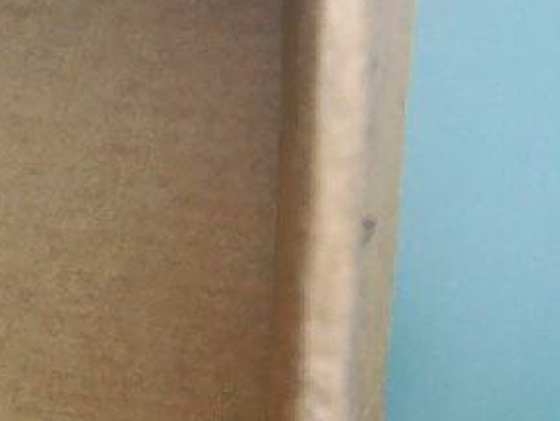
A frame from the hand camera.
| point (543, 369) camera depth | 26cm |
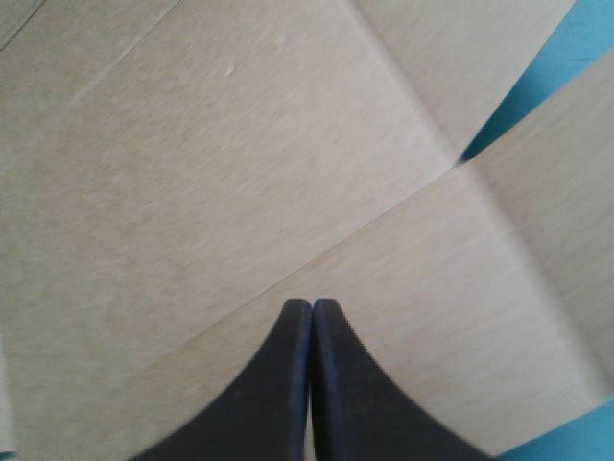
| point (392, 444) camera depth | 6cm |
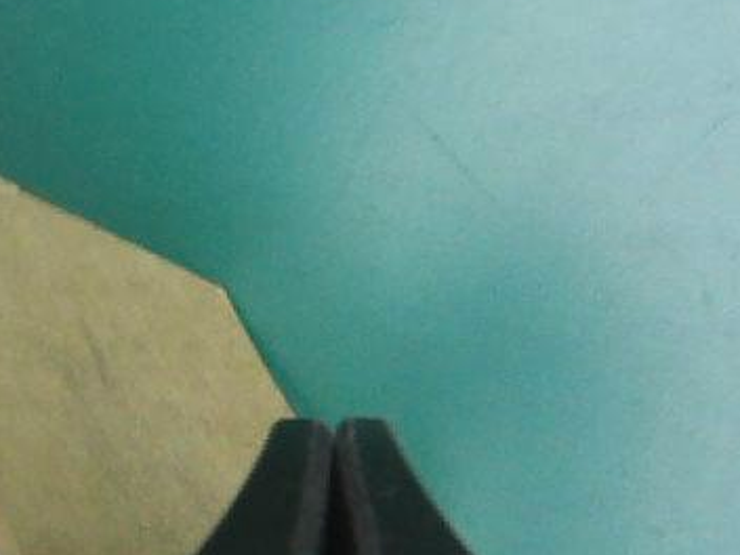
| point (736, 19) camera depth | 27cm |
